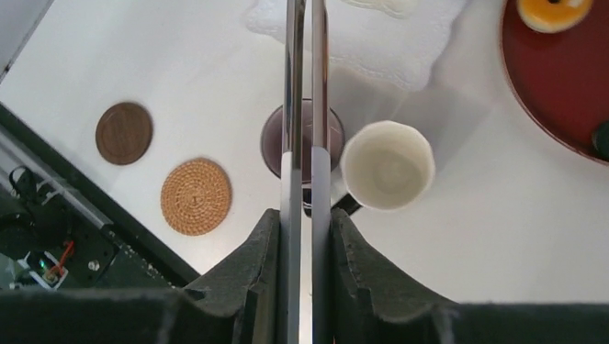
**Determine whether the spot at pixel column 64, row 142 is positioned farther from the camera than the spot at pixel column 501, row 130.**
yes

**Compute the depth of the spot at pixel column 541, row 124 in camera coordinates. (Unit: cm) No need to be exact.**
43

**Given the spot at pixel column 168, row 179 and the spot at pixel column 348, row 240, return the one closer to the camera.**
spot at pixel column 348, row 240

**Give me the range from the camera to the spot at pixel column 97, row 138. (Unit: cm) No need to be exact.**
57

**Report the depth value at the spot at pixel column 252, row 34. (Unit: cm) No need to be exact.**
53

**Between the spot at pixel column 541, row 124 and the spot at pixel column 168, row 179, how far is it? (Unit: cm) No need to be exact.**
46

